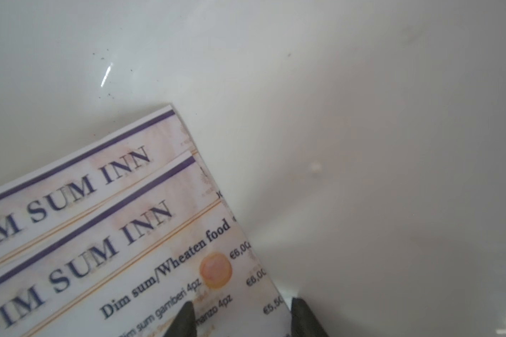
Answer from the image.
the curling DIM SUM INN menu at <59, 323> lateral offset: left by 0.071 metres
